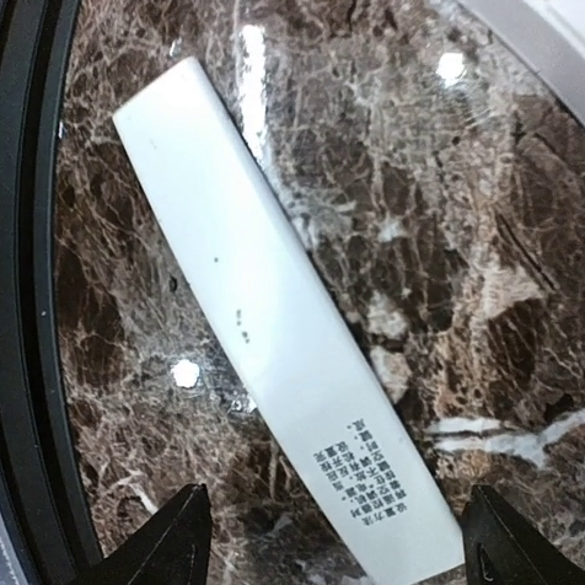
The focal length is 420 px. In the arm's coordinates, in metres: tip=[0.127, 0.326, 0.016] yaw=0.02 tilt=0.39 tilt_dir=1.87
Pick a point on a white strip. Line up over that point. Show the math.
White strip: pixel (290, 347)
Spot straight below the gripper: (340, 502)
Offset right in the picture ≈ -0.012 m
Offset up in the picture ≈ 0.040 m
Picture right, in the arm's axes = (cos(yaw), sin(yaw)) = (cos(0.02), sin(0.02)) = (1.000, 0.020)
Picture up, in the arm's axes = (-sin(yaw), cos(yaw)) = (-0.020, 1.000)
Move = offset right * picture right + offset up * picture up = -0.012 * (1.000, 0.020) + 0.040 * (-0.020, 1.000) = (-0.013, 0.040) m
Goal = tip + move = (0.127, 0.326) + (-0.013, 0.040) = (0.114, 0.366) m
Distance to move = sqrt((-0.013)^2 + 0.040^2) = 0.042 m
Lined up before moving (within 0.02 m)? 0.042 >= 0.02, so no
